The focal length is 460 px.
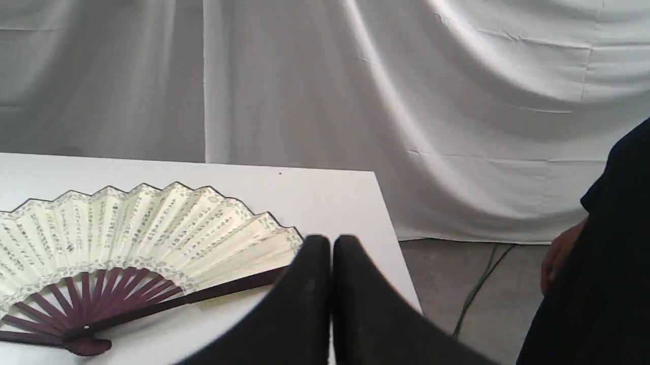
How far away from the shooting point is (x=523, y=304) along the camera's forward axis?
5.712 feet

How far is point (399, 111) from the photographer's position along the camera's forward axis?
5.546 feet

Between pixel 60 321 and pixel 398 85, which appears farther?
pixel 398 85

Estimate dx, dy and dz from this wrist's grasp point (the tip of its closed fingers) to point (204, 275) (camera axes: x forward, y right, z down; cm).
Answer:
(51.4, -17.1, 13.1)

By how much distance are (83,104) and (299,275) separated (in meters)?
1.765

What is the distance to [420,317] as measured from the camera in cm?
7.6

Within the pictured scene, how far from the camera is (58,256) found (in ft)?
2.095

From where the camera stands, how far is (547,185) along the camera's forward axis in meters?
1.981

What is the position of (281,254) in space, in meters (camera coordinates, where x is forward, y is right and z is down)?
(0.686, -0.073, 0.143)

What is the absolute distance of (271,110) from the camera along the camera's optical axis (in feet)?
5.398

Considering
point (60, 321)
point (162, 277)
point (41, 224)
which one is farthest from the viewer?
point (41, 224)

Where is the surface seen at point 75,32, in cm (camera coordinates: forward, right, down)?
(152.0, -82.8, -41.0)

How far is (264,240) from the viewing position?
0.708 metres

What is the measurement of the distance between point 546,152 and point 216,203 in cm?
155.5

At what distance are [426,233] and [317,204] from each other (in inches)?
49.80

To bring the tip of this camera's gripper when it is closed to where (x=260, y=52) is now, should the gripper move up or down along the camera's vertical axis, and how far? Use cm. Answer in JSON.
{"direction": "up", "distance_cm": 38.4}

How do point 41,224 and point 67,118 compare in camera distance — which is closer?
point 41,224

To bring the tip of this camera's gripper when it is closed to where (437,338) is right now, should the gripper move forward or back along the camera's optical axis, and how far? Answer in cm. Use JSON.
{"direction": "back", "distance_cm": 5.2}

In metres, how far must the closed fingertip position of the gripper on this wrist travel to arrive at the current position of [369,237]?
0.641

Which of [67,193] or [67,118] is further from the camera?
[67,118]

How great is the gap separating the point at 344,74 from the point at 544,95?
770 mm

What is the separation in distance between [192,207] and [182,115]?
96.5cm

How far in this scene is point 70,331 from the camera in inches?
20.07

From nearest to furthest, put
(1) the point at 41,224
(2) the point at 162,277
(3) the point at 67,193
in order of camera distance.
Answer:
(2) the point at 162,277
(1) the point at 41,224
(3) the point at 67,193

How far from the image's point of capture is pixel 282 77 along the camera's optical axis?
1598 millimetres

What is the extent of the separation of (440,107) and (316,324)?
172.3 cm

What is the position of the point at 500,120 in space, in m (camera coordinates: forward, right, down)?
(1.794, 0.658, -0.144)
